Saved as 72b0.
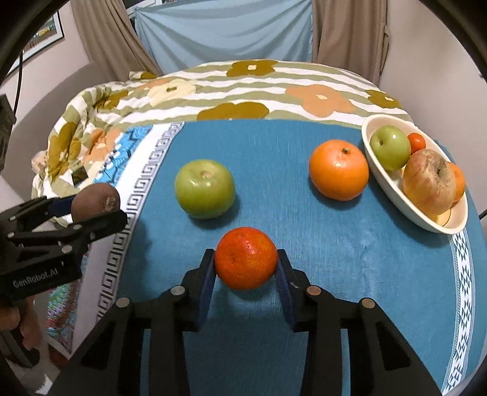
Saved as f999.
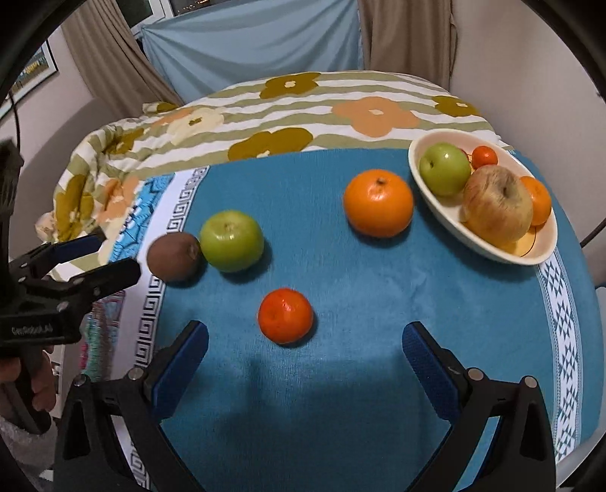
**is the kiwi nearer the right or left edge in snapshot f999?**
Left.

